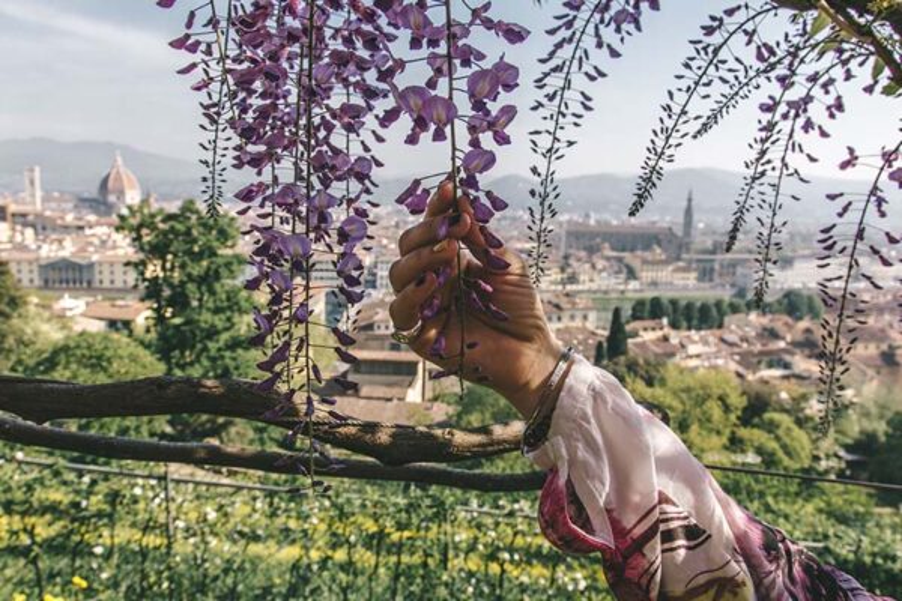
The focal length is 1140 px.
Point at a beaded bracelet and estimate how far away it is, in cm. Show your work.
Pixel: (541, 403)
Edge pixels: (525, 449), (569, 347)
Span in pixels = sqrt((569 - 525)^2 + (449 - 347)^2) = 111 px
Physical span ≈ 6.3 cm
Distance = focal length * physical span / span in pixels = 1140 * 6.3 / 111 = 64.7 cm
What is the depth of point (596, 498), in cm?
64.2
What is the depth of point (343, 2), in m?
0.644
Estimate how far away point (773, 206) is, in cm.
70.4
